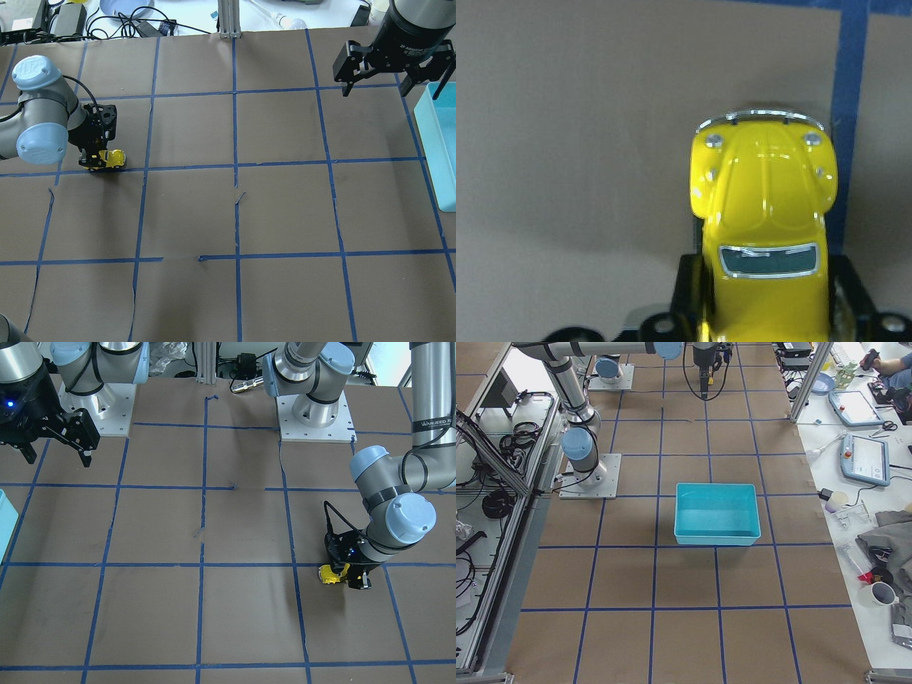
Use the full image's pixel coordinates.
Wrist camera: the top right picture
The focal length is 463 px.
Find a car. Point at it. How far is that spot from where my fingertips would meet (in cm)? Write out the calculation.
Where the fingertips would meet: pixel (763, 282), depth ≈ 16.0 cm
Car: pixel (762, 195), depth ≈ 13.7 cm
Forward = object depth - fingertip depth = 13.7 - 16.0 = -2.3 cm
Right of the fingertips ≈ -0.2 cm
Down from the fingertips ≈ -3.4 cm
Straight-line distance = sqrt(forward^2 + right^2 + down^2) = sqrt((-2.3)^2 + (-0.2)^2 + (-3.4)^2) = 4.1 cm
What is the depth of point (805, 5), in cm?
16.0
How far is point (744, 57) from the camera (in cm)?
16.2
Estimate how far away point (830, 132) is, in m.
0.167
